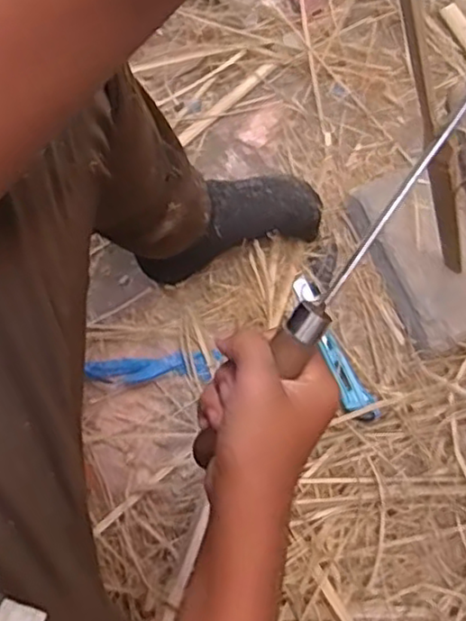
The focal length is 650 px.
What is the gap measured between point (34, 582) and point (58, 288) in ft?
0.51

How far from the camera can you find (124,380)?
0.73 metres

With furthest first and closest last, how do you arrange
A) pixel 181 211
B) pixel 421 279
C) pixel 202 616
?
pixel 421 279 → pixel 181 211 → pixel 202 616

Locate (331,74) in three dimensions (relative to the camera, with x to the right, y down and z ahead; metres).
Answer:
(0.129, -0.309, 0.826)

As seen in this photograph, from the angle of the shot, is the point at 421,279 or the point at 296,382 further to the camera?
the point at 421,279

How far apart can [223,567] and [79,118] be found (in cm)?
25.2

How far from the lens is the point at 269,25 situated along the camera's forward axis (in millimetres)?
844

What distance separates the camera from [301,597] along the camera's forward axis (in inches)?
24.91

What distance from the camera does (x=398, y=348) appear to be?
72.8 centimetres

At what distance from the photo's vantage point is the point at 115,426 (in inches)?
28.20

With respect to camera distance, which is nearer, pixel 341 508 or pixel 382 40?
pixel 341 508

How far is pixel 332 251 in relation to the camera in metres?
0.76

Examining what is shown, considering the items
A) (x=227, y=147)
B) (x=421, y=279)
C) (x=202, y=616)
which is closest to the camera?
(x=202, y=616)

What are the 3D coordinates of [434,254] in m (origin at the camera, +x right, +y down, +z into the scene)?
(0.223, -0.062, 0.706)

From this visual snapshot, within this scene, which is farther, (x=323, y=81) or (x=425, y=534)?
(x=323, y=81)

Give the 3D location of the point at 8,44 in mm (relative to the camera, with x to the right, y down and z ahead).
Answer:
(-74, -87, 211)

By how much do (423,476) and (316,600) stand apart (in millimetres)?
160

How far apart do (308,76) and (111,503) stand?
56.7cm

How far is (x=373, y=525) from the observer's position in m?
0.66

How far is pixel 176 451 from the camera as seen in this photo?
2.304ft

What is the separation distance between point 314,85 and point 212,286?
0.30m

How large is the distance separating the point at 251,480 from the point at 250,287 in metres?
0.40

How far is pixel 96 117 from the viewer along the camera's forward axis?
359 millimetres
